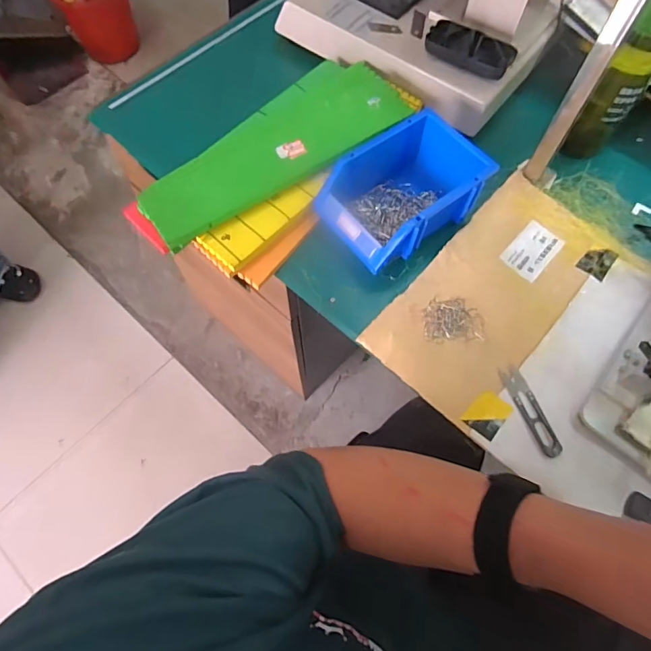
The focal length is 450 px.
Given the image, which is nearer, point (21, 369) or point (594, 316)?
point (594, 316)

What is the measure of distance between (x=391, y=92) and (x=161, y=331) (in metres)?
0.991

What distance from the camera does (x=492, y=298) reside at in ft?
1.717

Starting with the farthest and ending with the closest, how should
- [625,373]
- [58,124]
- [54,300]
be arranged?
[58,124], [54,300], [625,373]

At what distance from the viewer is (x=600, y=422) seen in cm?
45.2

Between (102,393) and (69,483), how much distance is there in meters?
0.245

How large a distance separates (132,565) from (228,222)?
0.374m

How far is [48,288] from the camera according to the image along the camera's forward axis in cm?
140.3

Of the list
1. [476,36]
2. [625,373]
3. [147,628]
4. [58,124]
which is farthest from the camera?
[58,124]

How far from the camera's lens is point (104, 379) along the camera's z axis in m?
1.291

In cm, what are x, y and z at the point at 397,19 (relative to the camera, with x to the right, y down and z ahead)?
(9.9, -41.8, 61.0)

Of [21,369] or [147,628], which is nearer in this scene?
[147,628]

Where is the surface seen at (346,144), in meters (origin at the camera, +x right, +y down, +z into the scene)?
(0.025, -0.221, 0.544)

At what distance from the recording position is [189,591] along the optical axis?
22.8 cm

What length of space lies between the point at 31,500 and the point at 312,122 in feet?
3.944

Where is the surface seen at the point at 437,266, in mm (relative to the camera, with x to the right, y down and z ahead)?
(134, -70, 533)

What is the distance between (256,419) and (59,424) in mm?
554

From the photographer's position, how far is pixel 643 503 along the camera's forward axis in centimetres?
42.7

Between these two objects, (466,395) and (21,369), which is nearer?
(466,395)

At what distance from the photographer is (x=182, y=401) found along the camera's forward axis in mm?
1234

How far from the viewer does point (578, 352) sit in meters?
0.493

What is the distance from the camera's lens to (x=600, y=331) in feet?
1.635

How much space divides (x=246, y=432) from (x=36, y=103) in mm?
1656
